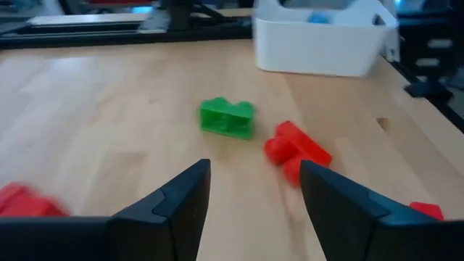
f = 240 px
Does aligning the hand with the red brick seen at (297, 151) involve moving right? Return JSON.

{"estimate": true}

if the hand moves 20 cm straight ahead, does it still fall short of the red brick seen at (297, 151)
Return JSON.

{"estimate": false}

